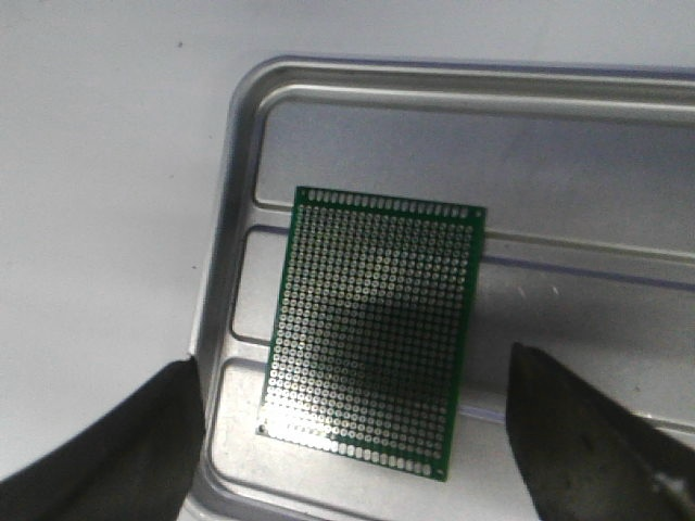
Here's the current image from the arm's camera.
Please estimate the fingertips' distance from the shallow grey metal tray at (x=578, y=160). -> 95 millimeters.
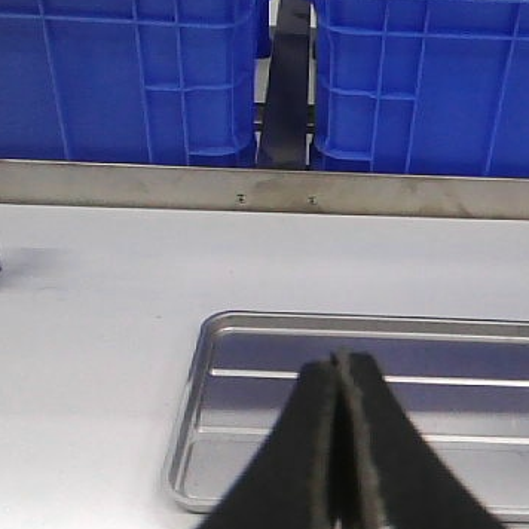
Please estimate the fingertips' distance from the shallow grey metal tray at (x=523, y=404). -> 301 millimeters.
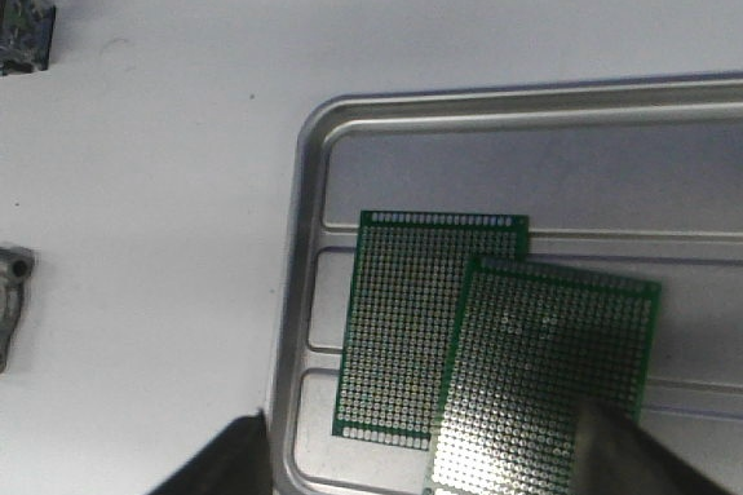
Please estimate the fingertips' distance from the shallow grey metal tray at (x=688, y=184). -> 133 millimeters.
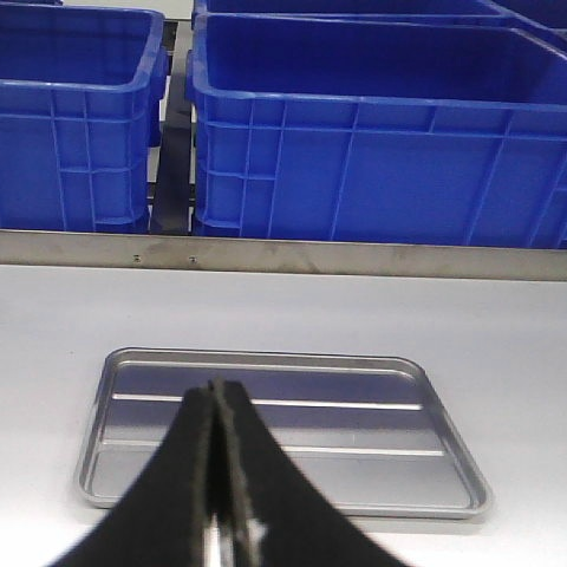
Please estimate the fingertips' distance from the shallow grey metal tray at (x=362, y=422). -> 302 millimeters.
